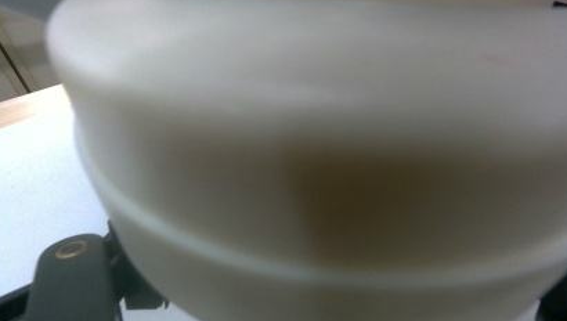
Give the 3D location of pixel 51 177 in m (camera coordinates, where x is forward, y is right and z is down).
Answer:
(0.174, -0.137, 0.010)

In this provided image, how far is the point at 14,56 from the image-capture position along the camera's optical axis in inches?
40.21

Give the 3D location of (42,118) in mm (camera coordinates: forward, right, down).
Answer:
(222, -182, -32)

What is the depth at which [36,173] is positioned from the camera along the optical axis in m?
0.177

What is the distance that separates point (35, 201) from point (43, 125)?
0.084 m

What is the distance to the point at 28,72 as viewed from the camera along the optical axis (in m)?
1.068

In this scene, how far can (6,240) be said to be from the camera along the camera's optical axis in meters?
0.141

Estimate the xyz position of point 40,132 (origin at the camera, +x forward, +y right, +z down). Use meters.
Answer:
(0.208, -0.172, -0.020)

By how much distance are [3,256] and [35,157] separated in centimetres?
7.7

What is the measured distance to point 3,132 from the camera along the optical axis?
0.680 ft

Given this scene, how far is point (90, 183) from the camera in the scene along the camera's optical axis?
172 mm

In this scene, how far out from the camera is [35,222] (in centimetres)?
15.0

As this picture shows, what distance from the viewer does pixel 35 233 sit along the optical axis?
0.475 feet

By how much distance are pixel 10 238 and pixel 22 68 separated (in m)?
1.267

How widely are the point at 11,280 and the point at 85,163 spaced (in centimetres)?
8.0

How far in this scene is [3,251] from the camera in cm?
13.7

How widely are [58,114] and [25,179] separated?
75mm
